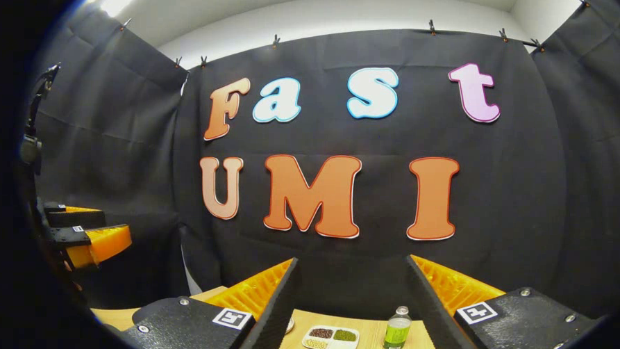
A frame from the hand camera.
Comparing the spot at (201, 239) with the spot at (456, 87), the nearer to the camera is the spot at (456, 87).
The vector from the spot at (201, 239) to the spot at (440, 255) has a length of 1057 mm.
Between the spot at (378, 195) and the spot at (384, 12), the one closer to the camera is the spot at (378, 195).
The spot at (416, 204) has a depth from the camera of 663 mm.
From where the picture was taken, the spot at (440, 255) is about 604 mm away.
